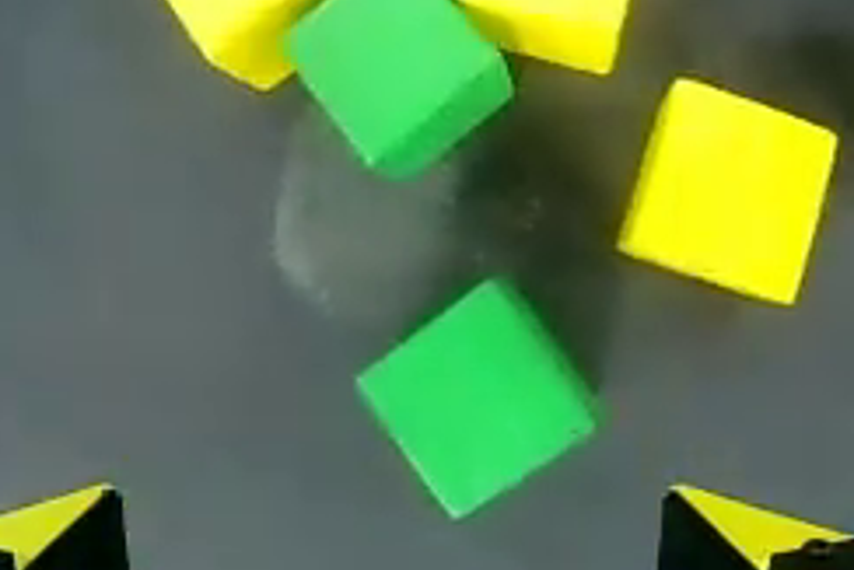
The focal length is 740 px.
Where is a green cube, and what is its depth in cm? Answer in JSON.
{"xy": [393, 61], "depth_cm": 12.3}
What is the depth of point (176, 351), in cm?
16.1
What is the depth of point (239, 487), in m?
0.157
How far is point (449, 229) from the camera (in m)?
0.148
